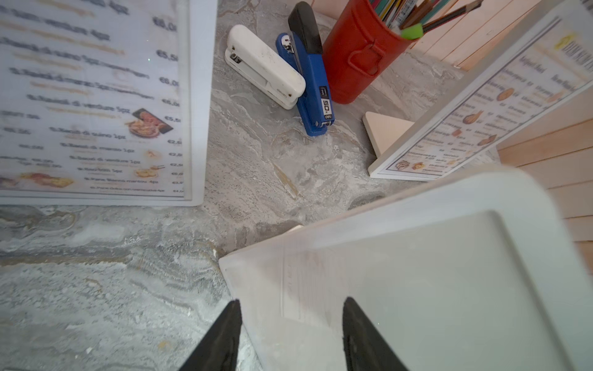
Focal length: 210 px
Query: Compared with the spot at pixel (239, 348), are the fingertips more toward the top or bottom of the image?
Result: top
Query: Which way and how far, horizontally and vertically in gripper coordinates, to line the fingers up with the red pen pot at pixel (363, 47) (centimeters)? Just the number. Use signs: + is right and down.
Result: (8.5, -11.8)
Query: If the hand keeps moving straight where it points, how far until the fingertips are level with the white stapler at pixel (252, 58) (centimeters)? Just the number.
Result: 22.1
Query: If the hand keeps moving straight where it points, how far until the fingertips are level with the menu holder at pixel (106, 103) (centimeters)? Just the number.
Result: 5.3
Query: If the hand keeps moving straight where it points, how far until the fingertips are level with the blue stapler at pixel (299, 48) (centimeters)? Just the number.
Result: 25.4
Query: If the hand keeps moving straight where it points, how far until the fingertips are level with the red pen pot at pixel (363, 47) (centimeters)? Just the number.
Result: 22.8
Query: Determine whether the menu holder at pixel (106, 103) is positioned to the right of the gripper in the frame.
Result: no
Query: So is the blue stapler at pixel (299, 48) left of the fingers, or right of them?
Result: right
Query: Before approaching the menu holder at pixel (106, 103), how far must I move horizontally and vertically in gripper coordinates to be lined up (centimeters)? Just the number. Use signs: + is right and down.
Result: (-9.6, -7.7)
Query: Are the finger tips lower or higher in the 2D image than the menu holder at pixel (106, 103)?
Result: lower
